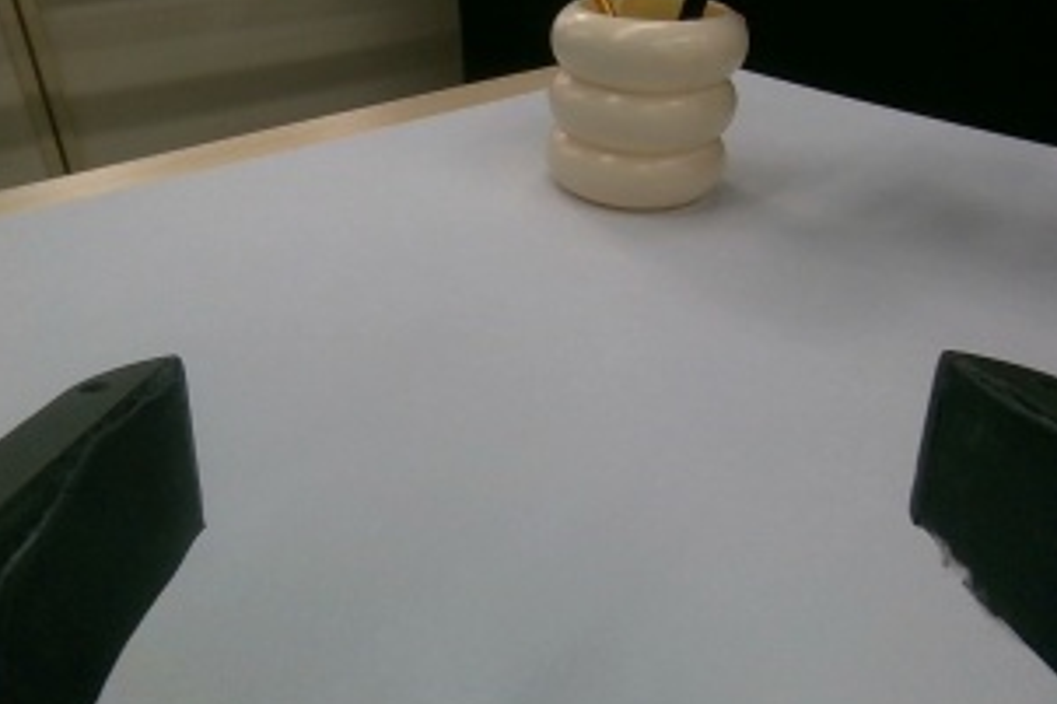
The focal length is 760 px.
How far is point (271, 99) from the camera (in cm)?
163.2
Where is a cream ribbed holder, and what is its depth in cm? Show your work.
Position in the image: (642, 85)
Edges: (551, 101), (736, 101)
Apparent span = 736 - 551 = 185 px
True span: about 9.8 cm
Distance = focal length * true span / apparent span = 760 * 9.8 / 185 = 40.3 cm
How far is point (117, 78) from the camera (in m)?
1.44
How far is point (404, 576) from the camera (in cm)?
21.6
